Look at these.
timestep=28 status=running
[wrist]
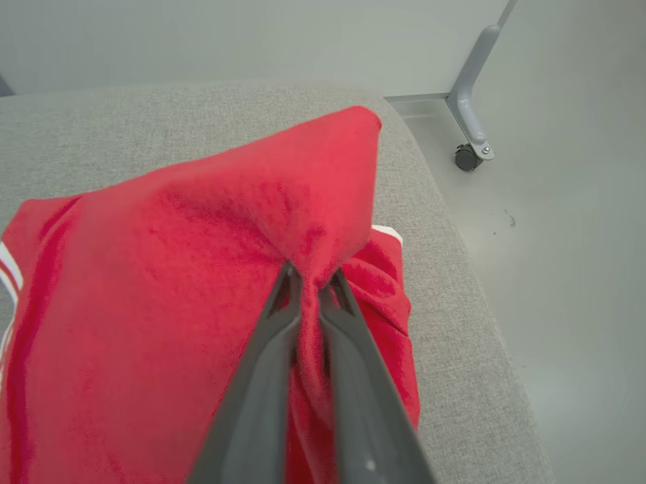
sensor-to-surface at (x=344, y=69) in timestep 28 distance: 70.6cm
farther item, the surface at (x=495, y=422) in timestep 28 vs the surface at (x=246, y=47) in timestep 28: the surface at (x=246, y=47) in timestep 28
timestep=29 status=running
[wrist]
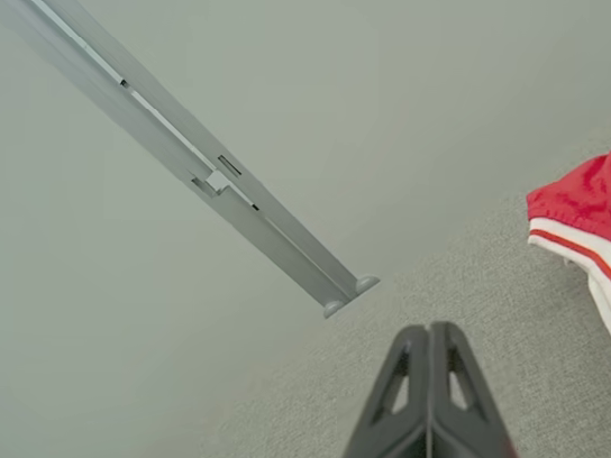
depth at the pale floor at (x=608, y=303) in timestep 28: 60.0cm
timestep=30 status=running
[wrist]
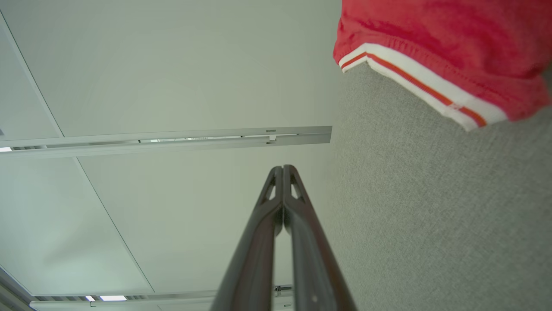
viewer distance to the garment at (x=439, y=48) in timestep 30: 11.2cm
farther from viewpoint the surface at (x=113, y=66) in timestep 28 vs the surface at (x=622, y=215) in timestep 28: the surface at (x=622, y=215) in timestep 28
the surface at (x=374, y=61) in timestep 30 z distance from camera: 15.4cm
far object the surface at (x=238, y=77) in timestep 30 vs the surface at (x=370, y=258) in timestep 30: the surface at (x=238, y=77) in timestep 30
